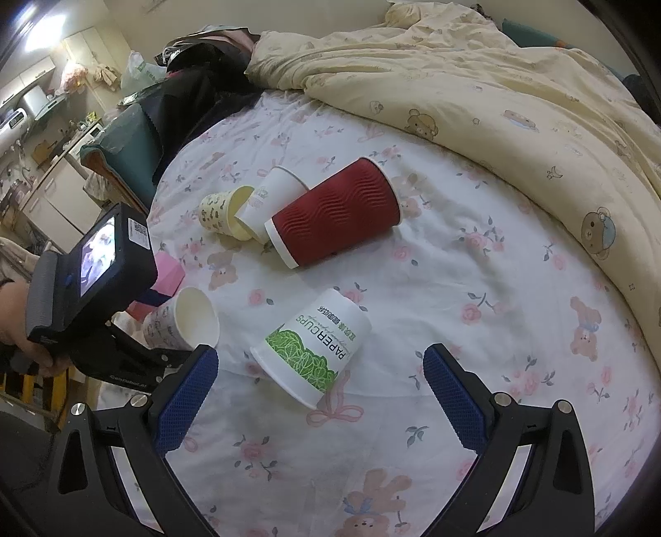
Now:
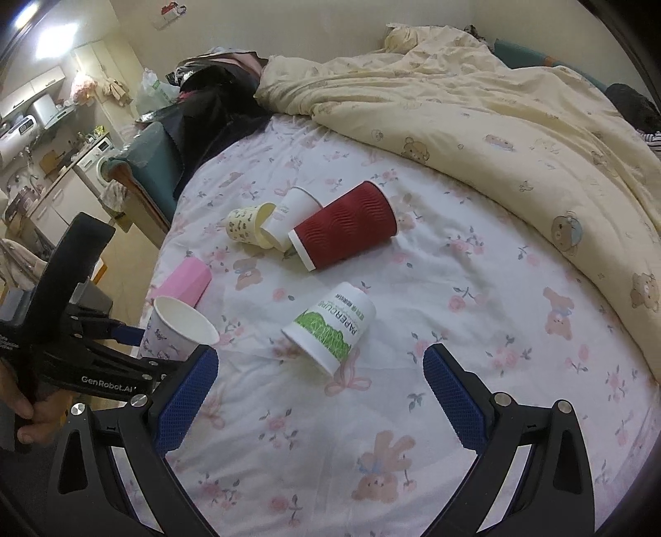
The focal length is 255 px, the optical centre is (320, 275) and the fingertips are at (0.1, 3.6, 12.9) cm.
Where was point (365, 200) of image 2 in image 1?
[360, 182]
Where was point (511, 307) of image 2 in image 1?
[534, 320]
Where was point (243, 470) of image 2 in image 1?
[219, 497]
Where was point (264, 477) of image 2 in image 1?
[241, 506]
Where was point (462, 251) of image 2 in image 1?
[478, 247]
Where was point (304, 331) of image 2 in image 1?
[276, 356]
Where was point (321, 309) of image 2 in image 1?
[300, 326]
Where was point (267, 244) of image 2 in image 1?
[244, 235]
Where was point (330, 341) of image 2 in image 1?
[309, 370]
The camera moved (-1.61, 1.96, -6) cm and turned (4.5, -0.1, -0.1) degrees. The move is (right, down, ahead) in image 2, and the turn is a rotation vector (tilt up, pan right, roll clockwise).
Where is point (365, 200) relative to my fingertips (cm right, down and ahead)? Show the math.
In image 1: (360, 182)
Lens distortion: small
With the camera's turn undone = (360, 182) rotated by (-4.5, 0.1, 0.1) degrees = (360, 204)
Parallax in x = 360 - 365 = -5 px, too small to triangulate
Depth by eye: about 29.8 cm
Right of the camera: about 5.5 cm
Down from the camera: about -9.0 cm
From the fingertips = (right, down, depth) - fingertips = (5.5, -9.0, 29.8) - (0.1, 3.6, 12.9) = (5.4, -12.6, 16.9) cm
If I closed now, would that point be between the fingertips? no
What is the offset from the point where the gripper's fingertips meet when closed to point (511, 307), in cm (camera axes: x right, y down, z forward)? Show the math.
In image 1: (534, 320)
Lens distortion: too large to triangulate
Depth by eye: about 22.9 cm
Right of the camera: about 21.9 cm
Down from the camera: about 3.8 cm
From the fingertips = (right, down, depth) - fingertips = (21.9, 3.8, 22.9) - (0.1, 3.6, 12.9) = (21.8, 0.2, 10.0) cm
If I closed now, would that point be between the fingertips? no
